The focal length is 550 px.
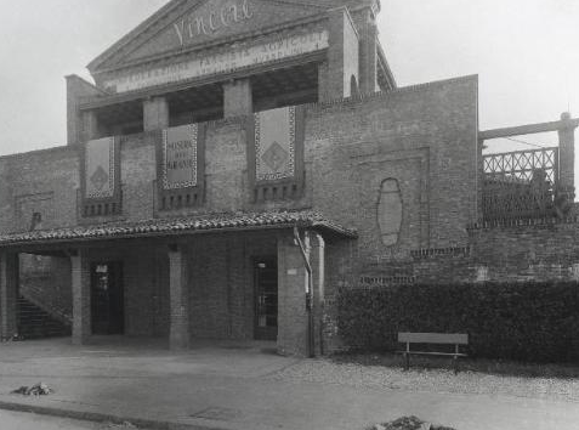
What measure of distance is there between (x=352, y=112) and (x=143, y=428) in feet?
37.8

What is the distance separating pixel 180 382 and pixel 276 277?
7533 millimetres

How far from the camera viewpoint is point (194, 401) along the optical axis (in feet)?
25.8

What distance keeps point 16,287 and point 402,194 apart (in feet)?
41.0

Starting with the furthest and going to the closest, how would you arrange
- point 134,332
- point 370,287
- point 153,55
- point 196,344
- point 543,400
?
point 153,55 > point 134,332 > point 196,344 > point 370,287 > point 543,400

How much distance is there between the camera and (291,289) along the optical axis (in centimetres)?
1279

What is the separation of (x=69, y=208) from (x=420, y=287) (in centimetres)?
1423

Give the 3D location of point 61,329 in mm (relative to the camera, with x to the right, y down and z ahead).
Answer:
(-8052, 4047, 19022)

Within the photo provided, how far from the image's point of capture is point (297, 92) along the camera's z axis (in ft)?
67.5

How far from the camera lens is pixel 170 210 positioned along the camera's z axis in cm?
1838

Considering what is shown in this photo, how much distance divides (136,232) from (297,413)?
8.46 meters

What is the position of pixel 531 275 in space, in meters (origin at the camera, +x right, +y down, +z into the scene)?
(5.26, 1.31, 12.11)

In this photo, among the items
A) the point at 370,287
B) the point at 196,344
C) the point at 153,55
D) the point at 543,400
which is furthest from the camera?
the point at 153,55

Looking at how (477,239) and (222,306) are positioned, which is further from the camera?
(222,306)

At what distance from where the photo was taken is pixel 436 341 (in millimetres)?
10669

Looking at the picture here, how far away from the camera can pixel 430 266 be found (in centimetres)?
1264

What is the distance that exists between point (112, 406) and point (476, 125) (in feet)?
37.5

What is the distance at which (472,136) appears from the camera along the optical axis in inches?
575

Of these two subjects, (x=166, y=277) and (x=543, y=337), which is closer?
(x=543, y=337)

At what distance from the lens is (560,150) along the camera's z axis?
1444 centimetres

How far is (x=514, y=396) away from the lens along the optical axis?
8195 mm

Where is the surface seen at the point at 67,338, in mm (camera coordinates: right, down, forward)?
(-7329, 4064, 17798)
